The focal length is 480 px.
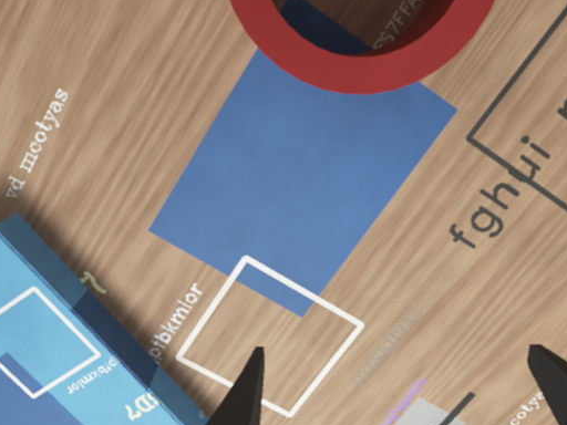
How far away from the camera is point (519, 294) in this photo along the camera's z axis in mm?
263

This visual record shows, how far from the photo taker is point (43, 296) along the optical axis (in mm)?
244

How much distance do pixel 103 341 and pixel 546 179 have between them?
24.4cm

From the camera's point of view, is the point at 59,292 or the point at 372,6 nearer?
the point at 372,6

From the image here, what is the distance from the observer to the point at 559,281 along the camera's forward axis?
260 millimetres

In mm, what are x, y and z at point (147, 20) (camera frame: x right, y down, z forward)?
(-62, -88, 219)

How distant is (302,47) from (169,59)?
78 millimetres

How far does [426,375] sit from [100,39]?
25.3 cm

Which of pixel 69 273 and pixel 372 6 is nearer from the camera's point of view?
pixel 372 6

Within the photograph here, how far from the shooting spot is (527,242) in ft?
0.828

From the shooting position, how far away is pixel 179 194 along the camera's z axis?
24.7cm

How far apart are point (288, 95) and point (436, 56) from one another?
0.251ft

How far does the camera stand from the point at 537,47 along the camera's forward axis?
0.219 metres

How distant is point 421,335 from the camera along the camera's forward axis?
27.3cm

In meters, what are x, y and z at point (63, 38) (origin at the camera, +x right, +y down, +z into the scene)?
(-0.101, -0.081, 0.222)

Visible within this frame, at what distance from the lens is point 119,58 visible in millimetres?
225

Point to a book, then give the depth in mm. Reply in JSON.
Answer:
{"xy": [50, 366], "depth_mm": 258}
